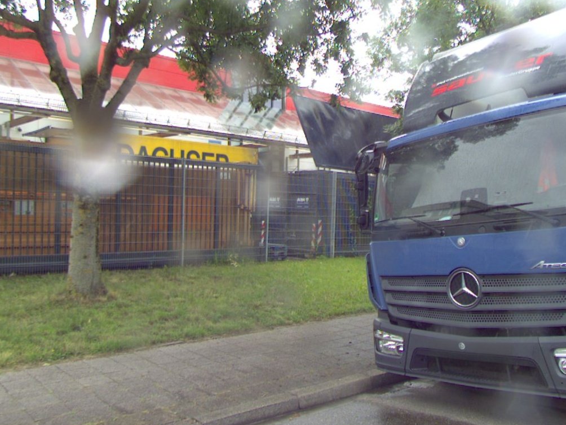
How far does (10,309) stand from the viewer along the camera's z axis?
24.3ft

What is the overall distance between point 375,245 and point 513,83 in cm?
179

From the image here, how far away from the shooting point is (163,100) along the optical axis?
2918cm

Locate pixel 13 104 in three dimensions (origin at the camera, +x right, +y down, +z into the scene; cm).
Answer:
(-930, -358, 1897)

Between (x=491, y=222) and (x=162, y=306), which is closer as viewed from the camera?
(x=491, y=222)

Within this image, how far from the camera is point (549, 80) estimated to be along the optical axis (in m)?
4.48

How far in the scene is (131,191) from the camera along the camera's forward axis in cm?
1256

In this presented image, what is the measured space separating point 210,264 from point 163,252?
3.65 ft

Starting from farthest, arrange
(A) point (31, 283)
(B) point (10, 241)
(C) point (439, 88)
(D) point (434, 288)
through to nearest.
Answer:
1. (B) point (10, 241)
2. (A) point (31, 283)
3. (C) point (439, 88)
4. (D) point (434, 288)

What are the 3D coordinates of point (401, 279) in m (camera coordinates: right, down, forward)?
(1.05, 0.58, 5.03)

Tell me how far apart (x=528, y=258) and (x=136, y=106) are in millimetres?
25453

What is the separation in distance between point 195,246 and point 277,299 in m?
4.84

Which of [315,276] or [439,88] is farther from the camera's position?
[315,276]

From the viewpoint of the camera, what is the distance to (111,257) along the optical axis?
38.6ft

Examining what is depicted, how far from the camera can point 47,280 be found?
9745mm

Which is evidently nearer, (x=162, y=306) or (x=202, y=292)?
(x=162, y=306)

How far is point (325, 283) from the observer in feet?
36.9

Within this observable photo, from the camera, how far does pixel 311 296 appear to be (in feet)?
32.0

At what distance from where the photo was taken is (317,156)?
54.9 feet

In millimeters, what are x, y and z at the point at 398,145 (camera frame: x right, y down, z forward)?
(1078, -603, 5317)

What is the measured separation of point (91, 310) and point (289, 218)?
405 inches

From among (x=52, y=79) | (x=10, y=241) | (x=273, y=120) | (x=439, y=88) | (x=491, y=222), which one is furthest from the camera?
(x=273, y=120)

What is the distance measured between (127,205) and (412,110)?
8599 mm
